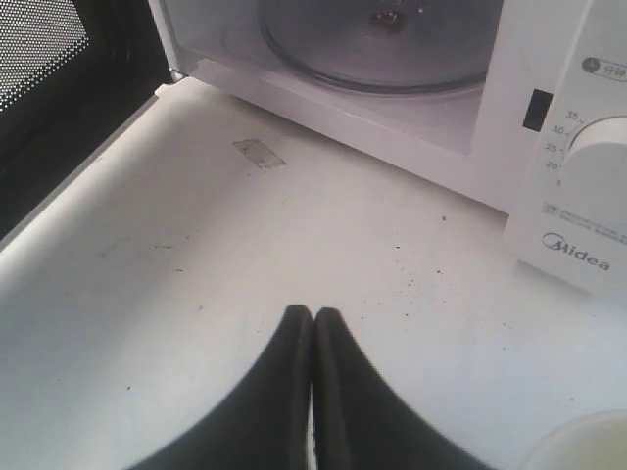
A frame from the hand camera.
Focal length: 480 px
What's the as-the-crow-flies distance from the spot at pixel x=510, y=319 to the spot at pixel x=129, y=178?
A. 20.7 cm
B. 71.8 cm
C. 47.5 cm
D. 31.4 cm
D.
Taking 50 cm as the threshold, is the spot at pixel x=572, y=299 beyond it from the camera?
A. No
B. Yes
A.
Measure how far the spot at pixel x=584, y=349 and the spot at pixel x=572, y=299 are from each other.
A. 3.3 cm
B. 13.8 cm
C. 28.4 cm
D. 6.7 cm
A.
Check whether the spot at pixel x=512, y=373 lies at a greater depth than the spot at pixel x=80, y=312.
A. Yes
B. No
B.
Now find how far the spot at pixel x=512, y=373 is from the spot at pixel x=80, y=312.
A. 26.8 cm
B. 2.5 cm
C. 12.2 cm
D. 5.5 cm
A.
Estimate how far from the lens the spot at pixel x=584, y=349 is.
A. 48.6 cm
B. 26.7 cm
B.
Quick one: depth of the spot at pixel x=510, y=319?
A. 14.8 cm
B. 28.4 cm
B.
